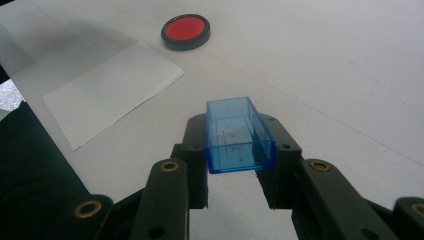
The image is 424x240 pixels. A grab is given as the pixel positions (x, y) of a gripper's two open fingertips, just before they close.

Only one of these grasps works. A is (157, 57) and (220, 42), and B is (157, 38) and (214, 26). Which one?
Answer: B

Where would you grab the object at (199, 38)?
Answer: [[155, 41], [217, 27]]

